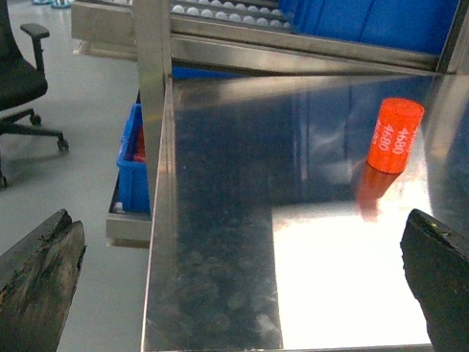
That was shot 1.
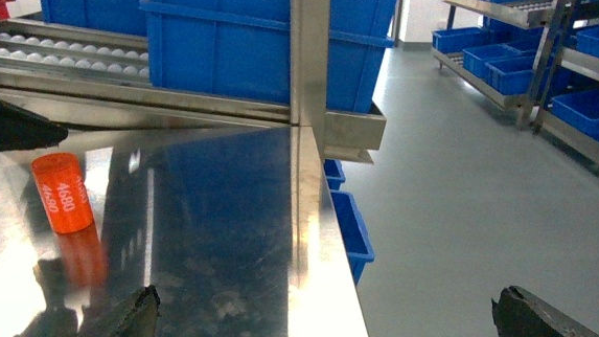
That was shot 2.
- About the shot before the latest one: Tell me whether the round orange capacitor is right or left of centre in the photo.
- Right.
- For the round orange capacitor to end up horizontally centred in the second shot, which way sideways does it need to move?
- Right.
